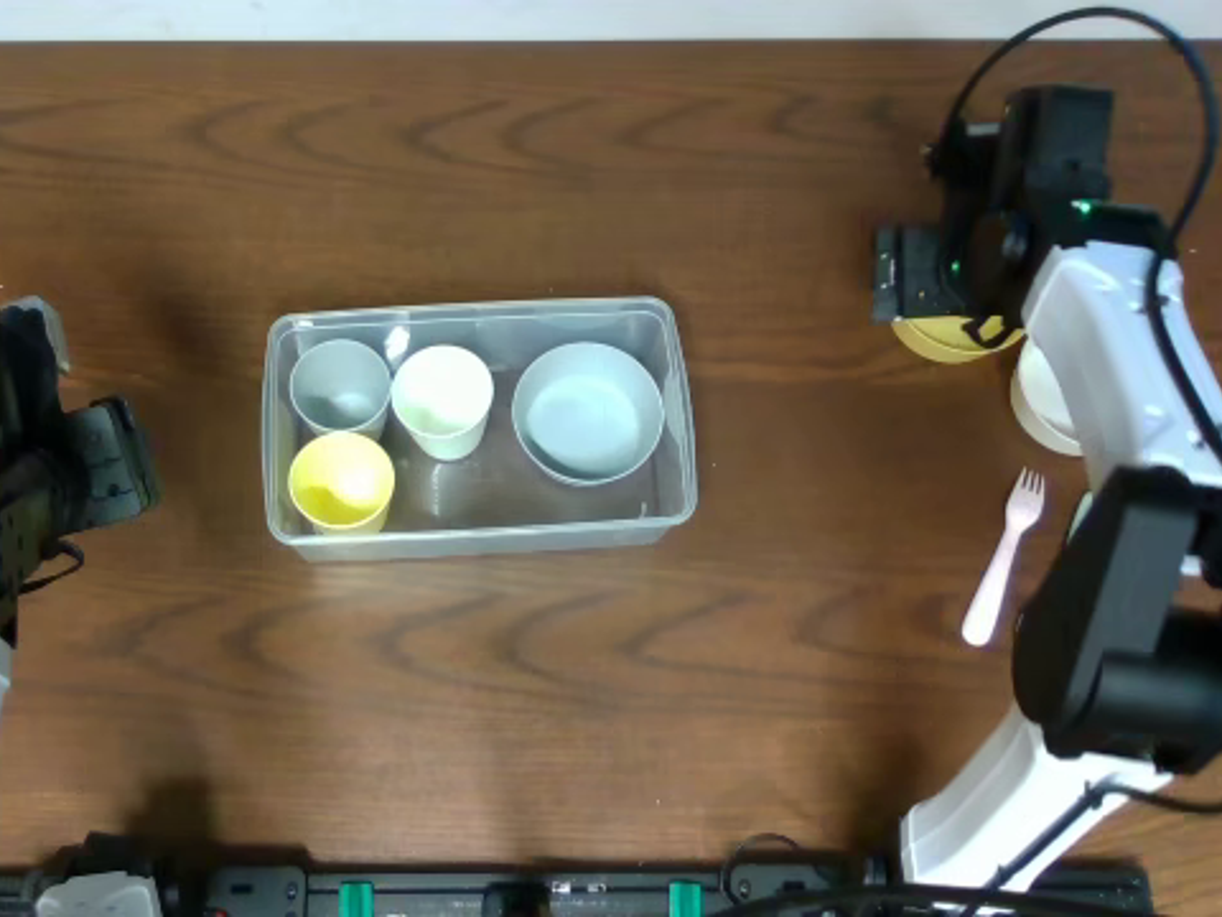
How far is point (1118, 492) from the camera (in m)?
0.47
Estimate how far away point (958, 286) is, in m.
0.77
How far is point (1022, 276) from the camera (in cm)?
63.6
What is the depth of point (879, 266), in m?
0.83
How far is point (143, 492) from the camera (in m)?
0.65
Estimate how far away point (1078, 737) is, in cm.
50.8
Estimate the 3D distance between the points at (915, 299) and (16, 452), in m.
0.60
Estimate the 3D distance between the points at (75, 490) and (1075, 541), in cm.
48.1
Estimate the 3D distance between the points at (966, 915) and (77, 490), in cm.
55.6
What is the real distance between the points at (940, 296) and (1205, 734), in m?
0.39
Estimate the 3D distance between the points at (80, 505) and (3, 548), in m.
0.15
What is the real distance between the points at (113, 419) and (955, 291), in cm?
55.4
